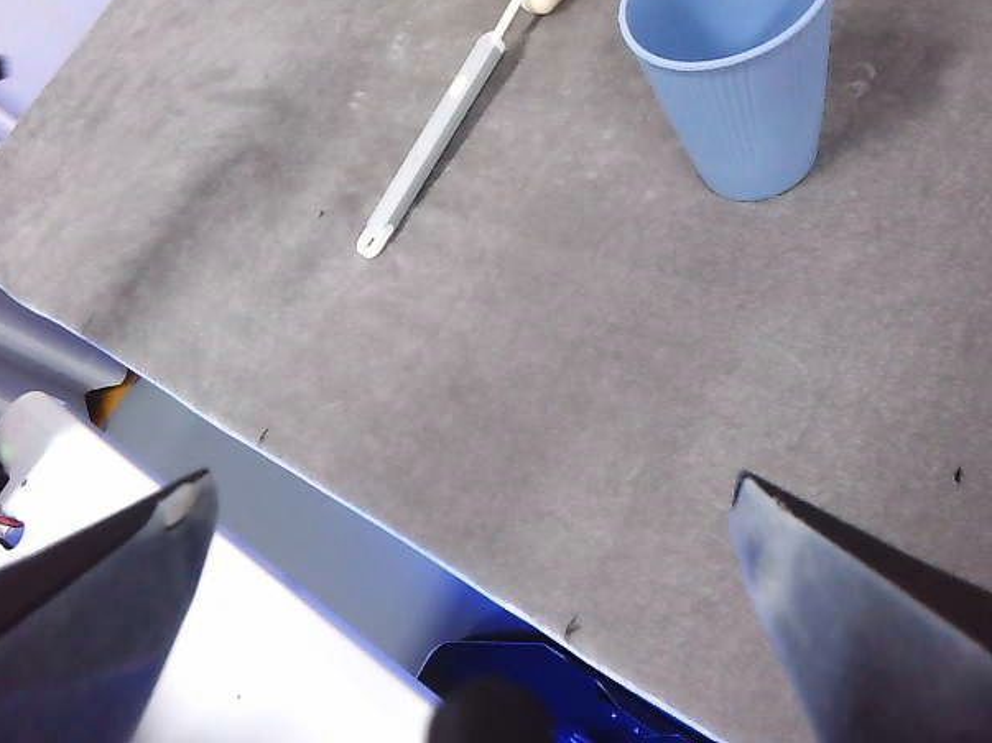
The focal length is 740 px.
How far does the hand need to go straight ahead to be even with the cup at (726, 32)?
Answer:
25 centimeters
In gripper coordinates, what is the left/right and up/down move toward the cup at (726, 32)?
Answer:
11 centimeters to the right / 8 centimeters up
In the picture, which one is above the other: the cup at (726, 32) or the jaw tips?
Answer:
the cup at (726, 32)
